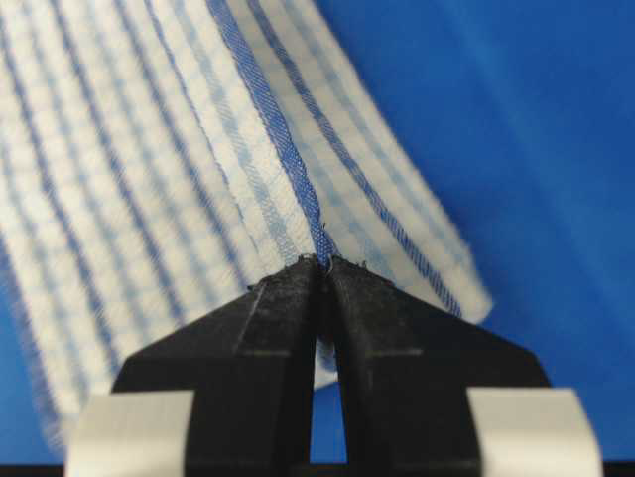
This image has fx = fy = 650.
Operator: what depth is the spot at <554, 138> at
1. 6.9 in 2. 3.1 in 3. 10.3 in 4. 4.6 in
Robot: 3. 10.3 in
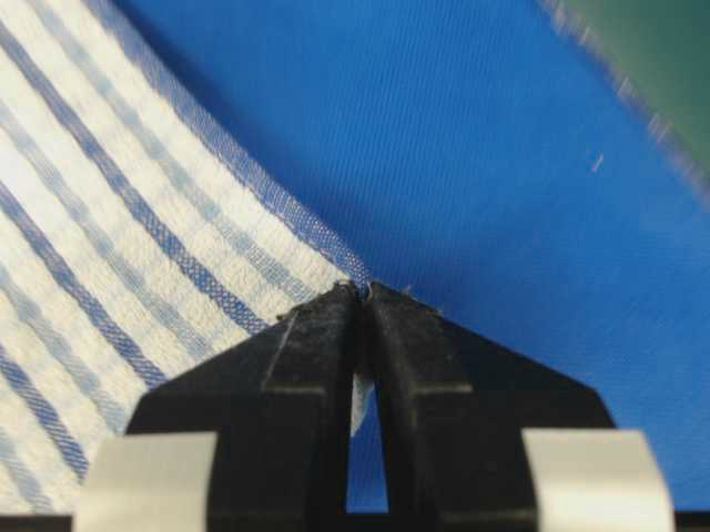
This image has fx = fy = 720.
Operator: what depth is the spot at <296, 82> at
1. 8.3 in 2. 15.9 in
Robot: 1. 8.3 in
